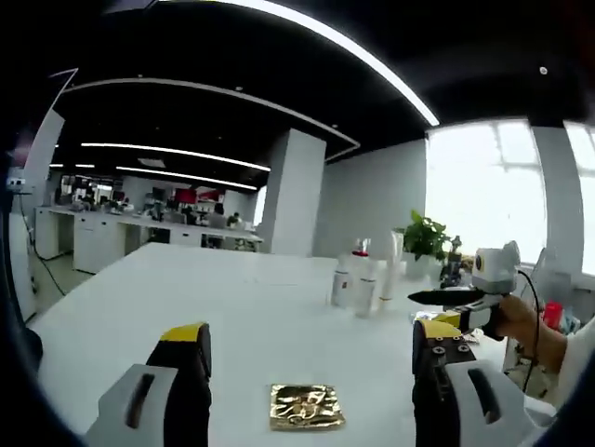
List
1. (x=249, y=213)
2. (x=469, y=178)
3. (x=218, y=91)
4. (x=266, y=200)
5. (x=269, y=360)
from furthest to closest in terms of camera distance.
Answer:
(x=249, y=213), (x=266, y=200), (x=218, y=91), (x=469, y=178), (x=269, y=360)

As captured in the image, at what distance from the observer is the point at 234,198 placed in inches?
195.32

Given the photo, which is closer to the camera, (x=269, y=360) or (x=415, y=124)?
(x=269, y=360)

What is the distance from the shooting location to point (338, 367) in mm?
207

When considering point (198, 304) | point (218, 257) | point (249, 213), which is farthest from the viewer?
point (249, 213)

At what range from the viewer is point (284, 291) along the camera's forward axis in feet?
1.642

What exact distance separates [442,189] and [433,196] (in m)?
0.171

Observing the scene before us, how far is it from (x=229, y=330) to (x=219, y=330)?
15mm

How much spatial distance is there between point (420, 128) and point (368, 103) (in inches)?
34.33

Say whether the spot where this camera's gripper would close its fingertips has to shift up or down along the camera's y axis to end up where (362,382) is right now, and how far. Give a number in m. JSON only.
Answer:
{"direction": "down", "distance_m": 0.119}

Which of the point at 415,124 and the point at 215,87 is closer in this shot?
the point at 215,87

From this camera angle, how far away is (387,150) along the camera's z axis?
9.316ft

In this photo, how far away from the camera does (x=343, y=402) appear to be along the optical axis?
0.142m

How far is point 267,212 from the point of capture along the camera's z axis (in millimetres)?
3197

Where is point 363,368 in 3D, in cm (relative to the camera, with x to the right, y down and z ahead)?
(7.3, 17.1, 20.5)

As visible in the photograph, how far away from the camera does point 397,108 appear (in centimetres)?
209.9

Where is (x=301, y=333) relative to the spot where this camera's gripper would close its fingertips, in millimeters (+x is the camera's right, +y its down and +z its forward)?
(-6, 106, 163)

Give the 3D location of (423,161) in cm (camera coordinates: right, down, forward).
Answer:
(161.6, -102.5, 225.6)

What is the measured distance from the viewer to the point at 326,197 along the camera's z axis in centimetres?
412.3

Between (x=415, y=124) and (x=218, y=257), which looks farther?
(x=415, y=124)

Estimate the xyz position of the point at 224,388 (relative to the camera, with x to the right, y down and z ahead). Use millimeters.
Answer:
(-81, 150, 137)

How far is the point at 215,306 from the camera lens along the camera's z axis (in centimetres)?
32.5

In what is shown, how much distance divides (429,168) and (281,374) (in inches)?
112.51

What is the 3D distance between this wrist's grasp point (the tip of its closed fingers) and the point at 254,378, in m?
0.123

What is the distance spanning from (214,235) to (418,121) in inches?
131.55

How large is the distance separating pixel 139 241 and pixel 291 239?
8.361ft

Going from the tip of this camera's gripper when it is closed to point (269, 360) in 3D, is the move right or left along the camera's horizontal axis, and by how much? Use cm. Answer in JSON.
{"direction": "left", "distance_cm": 4.4}
